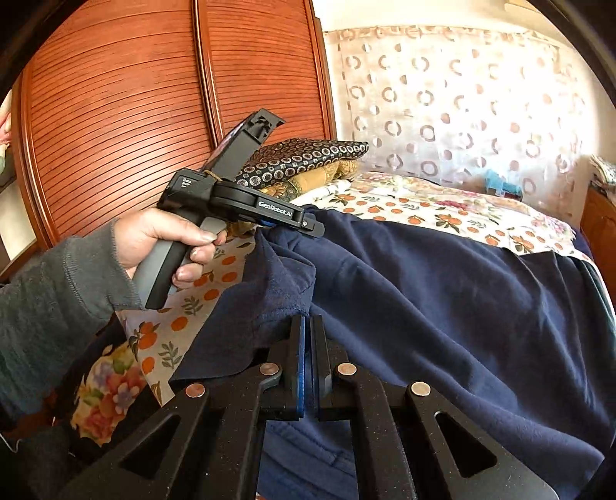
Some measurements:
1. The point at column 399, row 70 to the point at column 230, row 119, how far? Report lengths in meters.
1.646 meters
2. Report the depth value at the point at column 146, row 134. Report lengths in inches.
22.7 inches
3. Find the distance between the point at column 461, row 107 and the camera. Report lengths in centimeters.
131.0 centimeters
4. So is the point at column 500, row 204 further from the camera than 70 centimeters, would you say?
Yes
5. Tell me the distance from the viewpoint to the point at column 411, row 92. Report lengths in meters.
1.498 meters
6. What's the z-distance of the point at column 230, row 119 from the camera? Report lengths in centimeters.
77.5 centimeters
